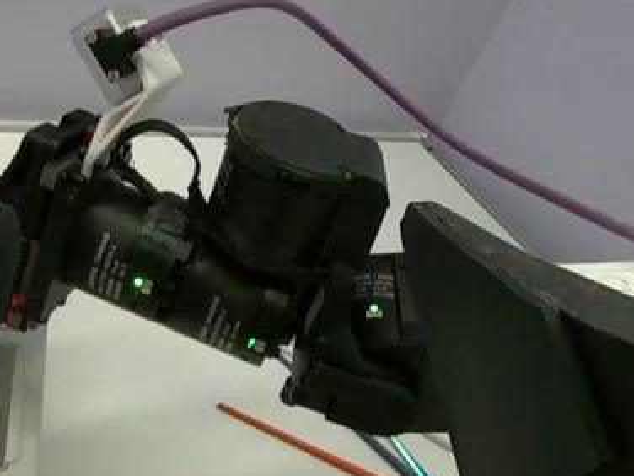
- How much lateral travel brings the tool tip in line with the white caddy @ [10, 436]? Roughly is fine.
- Best guess: 0.11 meters left.
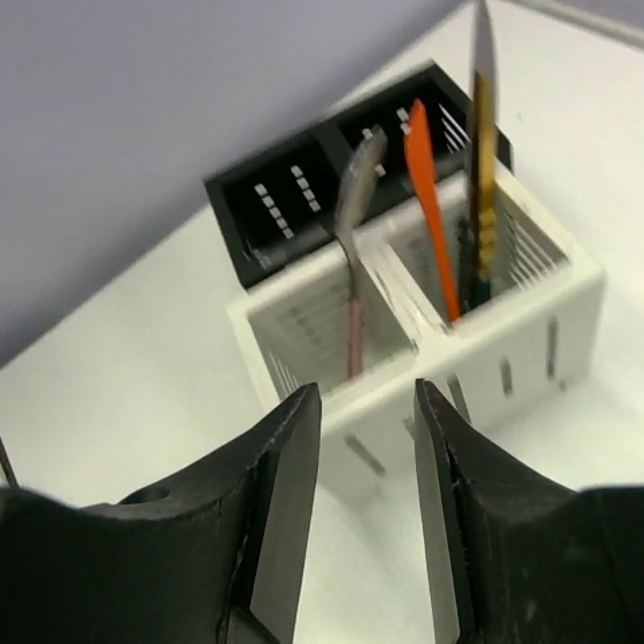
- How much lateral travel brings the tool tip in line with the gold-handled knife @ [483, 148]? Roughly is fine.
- Best guess: 0.06 meters right.
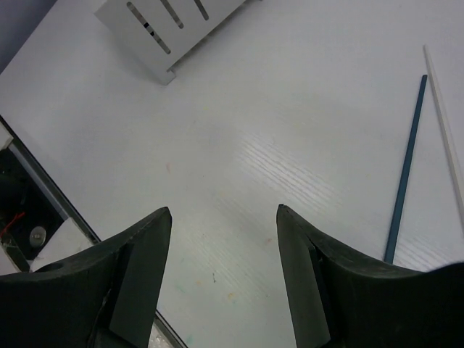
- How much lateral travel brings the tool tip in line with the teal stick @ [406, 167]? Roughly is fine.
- Best guess: 0.16 meters right.
